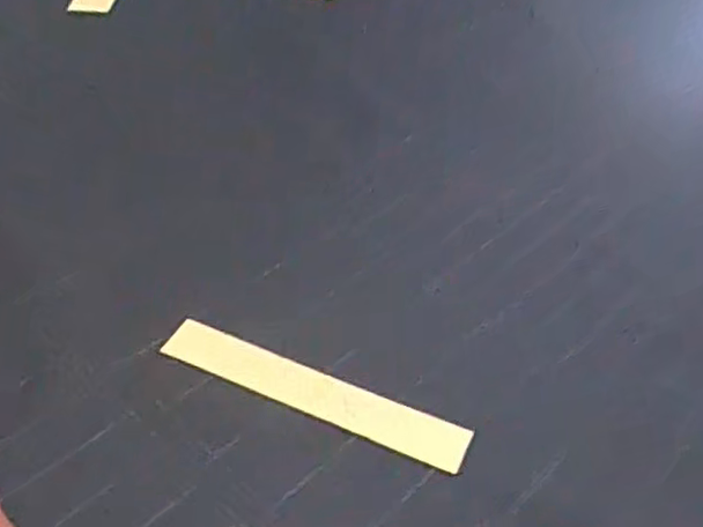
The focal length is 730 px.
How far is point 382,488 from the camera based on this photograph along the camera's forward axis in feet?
1.49

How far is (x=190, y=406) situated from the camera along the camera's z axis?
0.49 m

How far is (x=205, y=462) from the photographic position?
1.519ft

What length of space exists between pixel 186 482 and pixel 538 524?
0.21 m

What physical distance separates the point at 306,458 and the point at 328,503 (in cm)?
3.5

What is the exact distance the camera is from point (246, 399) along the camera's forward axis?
1.643ft

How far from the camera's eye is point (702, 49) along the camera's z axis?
4.610 ft

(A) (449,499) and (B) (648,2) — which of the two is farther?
(B) (648,2)

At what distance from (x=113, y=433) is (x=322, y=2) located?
0.72 metres

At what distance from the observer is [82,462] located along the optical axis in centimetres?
45.1

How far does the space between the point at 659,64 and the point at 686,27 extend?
83mm

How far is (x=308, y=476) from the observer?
458 millimetres

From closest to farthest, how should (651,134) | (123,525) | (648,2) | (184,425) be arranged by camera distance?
1. (123,525)
2. (184,425)
3. (648,2)
4. (651,134)

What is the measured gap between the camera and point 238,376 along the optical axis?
20.36 inches

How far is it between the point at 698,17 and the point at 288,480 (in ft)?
4.17

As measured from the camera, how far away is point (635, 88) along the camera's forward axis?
146.8 centimetres

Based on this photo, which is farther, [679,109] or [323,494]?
[679,109]

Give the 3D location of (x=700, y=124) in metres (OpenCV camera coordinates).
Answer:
(0.718, -0.287, 1.501)

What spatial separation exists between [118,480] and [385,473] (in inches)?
6.50

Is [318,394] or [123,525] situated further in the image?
[318,394]

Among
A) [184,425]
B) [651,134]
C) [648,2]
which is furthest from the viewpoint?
[651,134]

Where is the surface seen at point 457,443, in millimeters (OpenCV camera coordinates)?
(69, 117, 474)

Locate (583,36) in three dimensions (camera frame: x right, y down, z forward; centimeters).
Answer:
(44.8, -43.9, 141.0)
